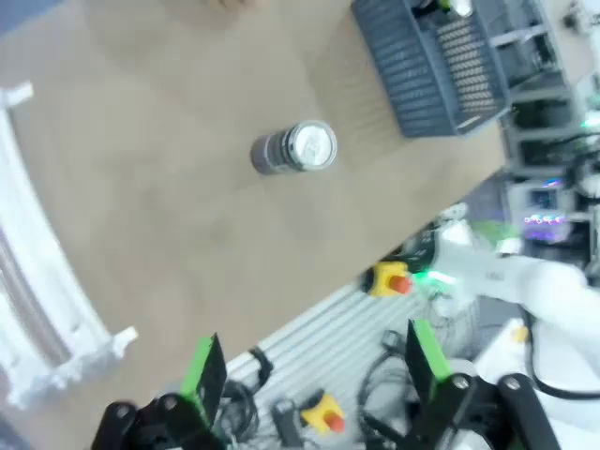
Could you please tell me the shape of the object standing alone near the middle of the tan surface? It is cylindrical, with a round, flat top.
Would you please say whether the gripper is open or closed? It is open.
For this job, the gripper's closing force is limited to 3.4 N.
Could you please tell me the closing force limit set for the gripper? 3.4 N
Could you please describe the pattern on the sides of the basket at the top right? Its sides have a grid-like pattern of many small openings.
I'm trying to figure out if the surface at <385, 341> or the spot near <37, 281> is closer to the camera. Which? The spot near <37, 281>.
